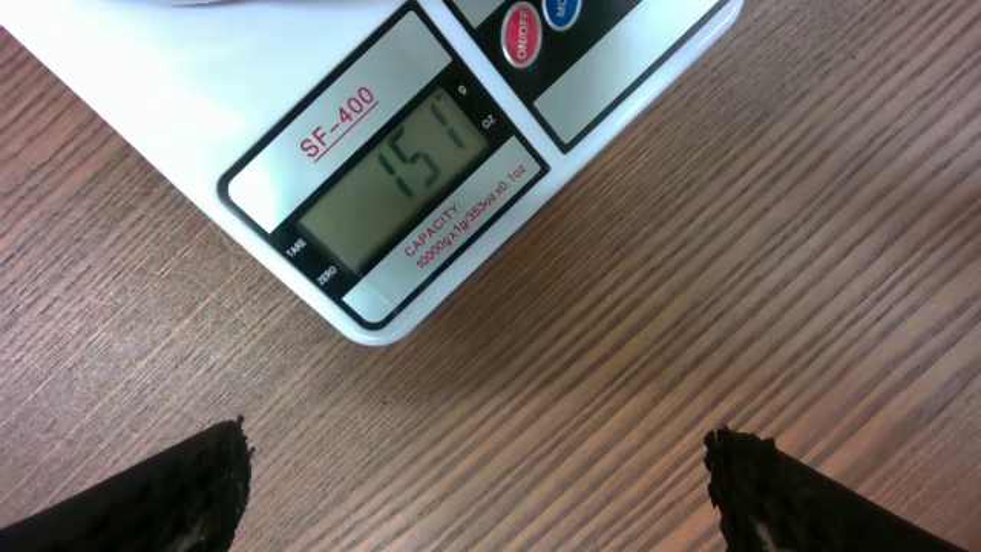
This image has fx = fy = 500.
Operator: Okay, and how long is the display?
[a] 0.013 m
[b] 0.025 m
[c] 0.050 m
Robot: c
